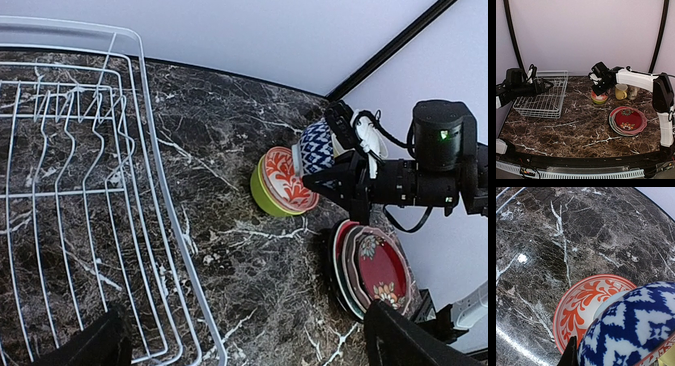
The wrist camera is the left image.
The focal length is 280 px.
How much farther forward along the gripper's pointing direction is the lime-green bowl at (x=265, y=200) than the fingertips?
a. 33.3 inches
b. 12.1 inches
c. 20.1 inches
b.
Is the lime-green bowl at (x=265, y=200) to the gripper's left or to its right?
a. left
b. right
b.
